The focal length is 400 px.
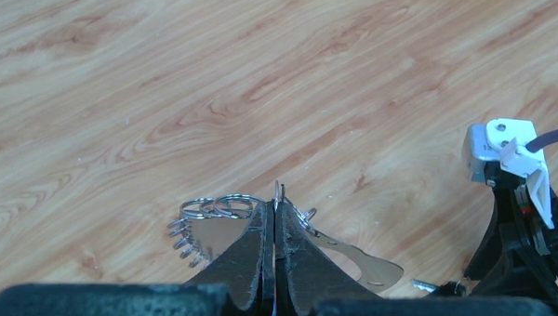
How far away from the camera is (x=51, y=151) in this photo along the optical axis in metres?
0.430

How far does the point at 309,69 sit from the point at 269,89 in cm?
5.8

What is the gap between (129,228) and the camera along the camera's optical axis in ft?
1.310

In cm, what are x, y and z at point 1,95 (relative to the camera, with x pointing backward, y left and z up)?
(-45.7, 31.8, 7.2)

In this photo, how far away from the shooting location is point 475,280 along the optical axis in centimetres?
39.3

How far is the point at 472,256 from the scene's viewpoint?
37.7cm

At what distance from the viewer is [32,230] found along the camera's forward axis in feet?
1.293

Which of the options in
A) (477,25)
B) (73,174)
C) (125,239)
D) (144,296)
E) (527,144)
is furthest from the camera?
(477,25)

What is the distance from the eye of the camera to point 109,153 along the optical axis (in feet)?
1.417

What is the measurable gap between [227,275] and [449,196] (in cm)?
39.8

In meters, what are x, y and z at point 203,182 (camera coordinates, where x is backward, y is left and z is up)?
(-0.423, 0.080, -0.026)

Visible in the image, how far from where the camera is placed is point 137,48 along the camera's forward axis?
49.2 centimetres

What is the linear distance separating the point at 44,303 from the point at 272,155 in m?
0.407

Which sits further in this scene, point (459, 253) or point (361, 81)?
point (361, 81)

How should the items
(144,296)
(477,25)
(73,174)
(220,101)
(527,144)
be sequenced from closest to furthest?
(144,296)
(527,144)
(73,174)
(220,101)
(477,25)

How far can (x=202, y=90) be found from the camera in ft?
1.544

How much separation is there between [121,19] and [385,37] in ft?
1.105

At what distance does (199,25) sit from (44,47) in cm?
19.0

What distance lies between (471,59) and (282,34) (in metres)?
0.240

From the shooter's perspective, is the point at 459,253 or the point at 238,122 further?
the point at 238,122

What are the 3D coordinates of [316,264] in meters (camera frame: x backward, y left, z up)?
(-0.089, -0.008, -0.024)

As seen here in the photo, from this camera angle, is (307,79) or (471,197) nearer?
(471,197)

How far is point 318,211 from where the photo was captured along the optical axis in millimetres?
416
